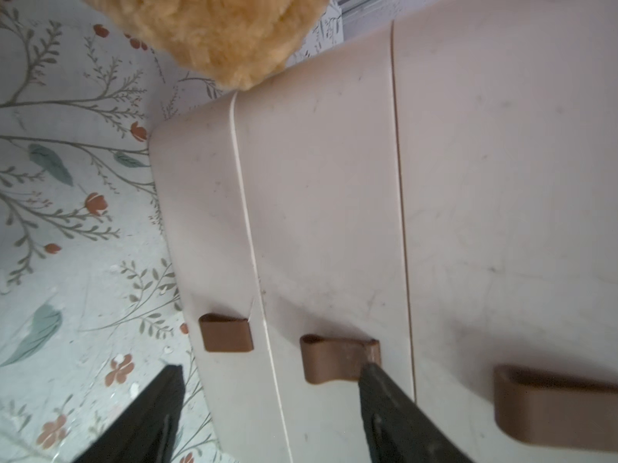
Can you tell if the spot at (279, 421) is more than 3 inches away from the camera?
yes
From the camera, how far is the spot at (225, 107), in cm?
approximately 12.6 centimeters
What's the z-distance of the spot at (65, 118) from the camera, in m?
approximately 0.119 meters
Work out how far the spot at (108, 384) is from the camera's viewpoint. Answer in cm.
approximately 13.5 centimeters
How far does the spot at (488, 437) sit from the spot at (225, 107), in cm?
approximately 17.8 centimeters
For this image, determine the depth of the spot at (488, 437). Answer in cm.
approximately 11.5 centimeters
